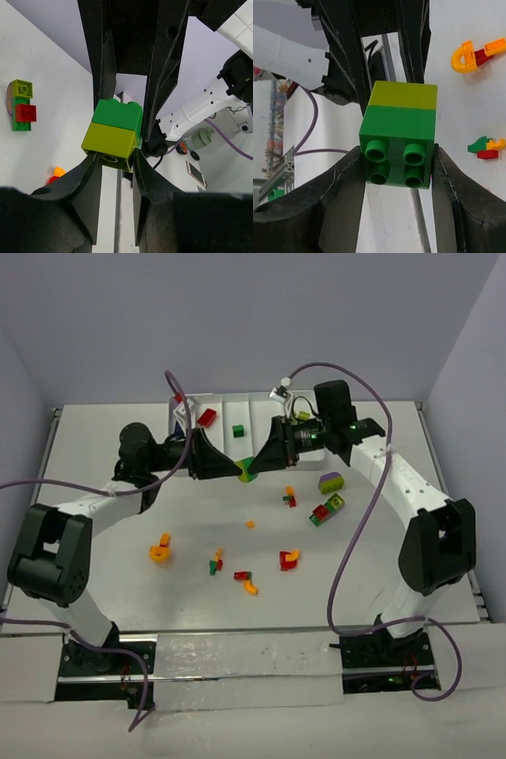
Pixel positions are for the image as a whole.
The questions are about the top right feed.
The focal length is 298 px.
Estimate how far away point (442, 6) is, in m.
0.55
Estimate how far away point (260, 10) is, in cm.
70.5
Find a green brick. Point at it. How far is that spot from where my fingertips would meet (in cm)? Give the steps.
Where the fingertips would meet: at (398, 152), depth ~ 14.9 cm
Green brick: at (397, 134), depth ~ 12.2 cm
Forward = object depth - fingertip depth = 12.2 - 14.9 = -2.7 cm
Right of the fingertips ~ 0.1 cm
Down from the fingertips ~ -1.1 cm
Straight-line distance = sqrt(forward**2 + right**2 + down**2) = sqrt((-2.7)**2 + 0.1**2 + (-1.1)**2) = 2.9 cm
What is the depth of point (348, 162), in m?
0.12
